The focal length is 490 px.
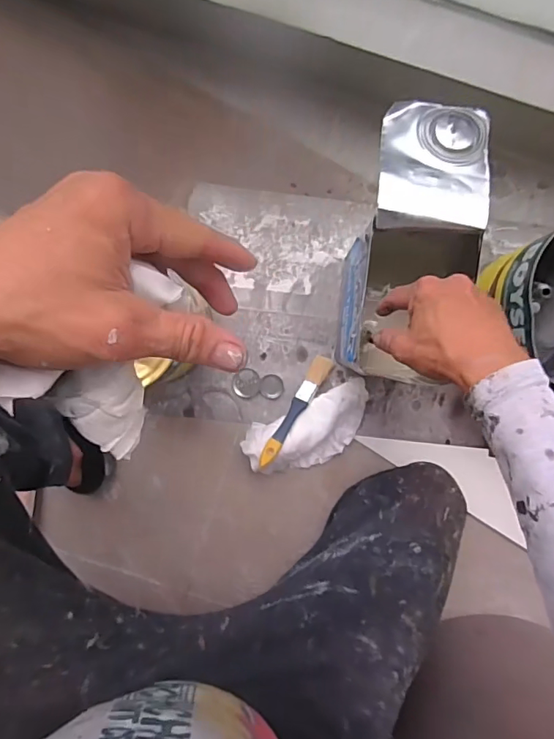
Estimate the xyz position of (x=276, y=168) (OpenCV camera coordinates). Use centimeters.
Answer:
(-0.2, -27.7, 69.0)

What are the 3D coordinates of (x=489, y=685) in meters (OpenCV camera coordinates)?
(0.271, 0.406, 0.614)

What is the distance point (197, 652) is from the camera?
43.3cm

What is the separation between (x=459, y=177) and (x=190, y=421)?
0.47 meters

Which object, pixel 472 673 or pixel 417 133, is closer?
pixel 417 133

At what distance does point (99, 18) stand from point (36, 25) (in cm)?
8.4

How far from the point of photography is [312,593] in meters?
0.49

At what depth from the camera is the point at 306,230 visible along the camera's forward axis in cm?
69.7

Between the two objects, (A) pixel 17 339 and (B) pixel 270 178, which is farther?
(B) pixel 270 178

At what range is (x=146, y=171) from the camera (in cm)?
80.2

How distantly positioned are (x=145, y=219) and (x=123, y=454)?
0.12m

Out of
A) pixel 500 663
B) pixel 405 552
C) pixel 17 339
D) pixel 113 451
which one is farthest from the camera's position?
pixel 500 663

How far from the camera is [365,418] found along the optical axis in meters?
0.71

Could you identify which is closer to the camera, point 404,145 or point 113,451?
point 113,451

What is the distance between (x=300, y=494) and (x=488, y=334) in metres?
0.41

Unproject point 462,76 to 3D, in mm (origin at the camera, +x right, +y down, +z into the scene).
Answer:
(215, -341, 586)

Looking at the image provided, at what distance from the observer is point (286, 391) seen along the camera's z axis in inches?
27.61

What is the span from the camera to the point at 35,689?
1.165 feet

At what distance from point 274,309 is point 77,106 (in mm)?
431

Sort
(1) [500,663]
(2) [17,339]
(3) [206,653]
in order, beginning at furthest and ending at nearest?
(1) [500,663], (3) [206,653], (2) [17,339]

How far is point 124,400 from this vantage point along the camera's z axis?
24.2cm

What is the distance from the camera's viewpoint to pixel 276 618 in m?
0.46

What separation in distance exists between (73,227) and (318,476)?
575 mm
